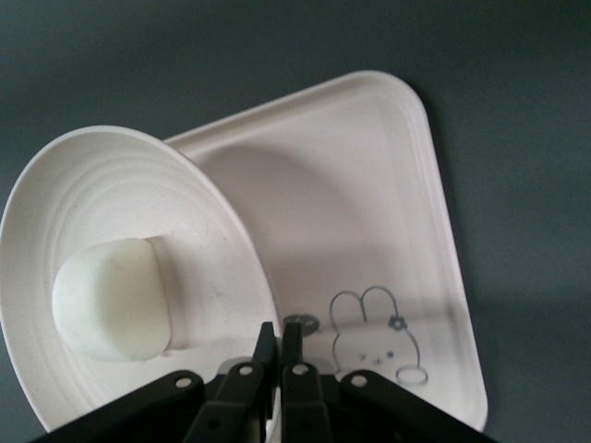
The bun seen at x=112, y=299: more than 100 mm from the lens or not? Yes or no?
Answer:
Yes
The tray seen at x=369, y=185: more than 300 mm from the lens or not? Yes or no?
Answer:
No
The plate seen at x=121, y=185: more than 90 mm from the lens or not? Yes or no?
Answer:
Yes
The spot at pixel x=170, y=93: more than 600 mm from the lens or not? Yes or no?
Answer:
No
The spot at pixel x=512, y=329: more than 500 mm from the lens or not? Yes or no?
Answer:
No
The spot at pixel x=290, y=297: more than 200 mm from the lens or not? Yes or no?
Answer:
Yes
